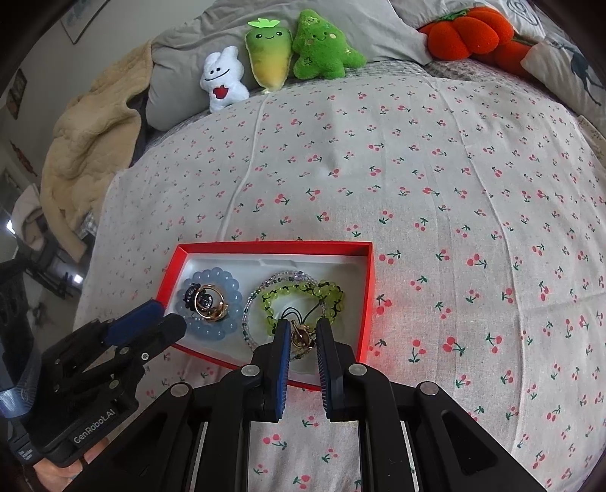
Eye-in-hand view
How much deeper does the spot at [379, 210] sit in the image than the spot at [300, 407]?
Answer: 50 millimetres.
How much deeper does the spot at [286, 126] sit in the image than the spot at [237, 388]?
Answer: 233 millimetres.
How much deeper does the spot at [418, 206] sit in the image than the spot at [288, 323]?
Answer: 81 millimetres.
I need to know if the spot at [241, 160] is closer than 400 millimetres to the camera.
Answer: Yep.
